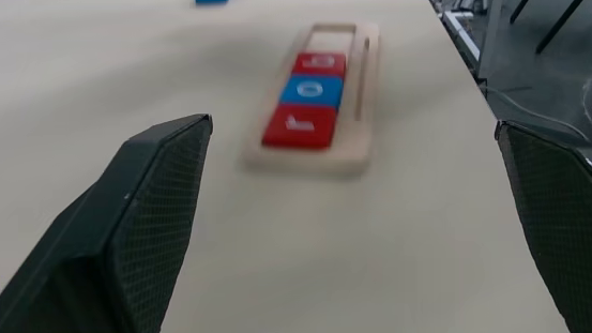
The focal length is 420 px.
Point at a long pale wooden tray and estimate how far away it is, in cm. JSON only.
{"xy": [346, 157], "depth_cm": 20.6}
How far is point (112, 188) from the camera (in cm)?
6.4
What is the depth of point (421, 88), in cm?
27.7
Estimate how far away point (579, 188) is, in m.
0.070
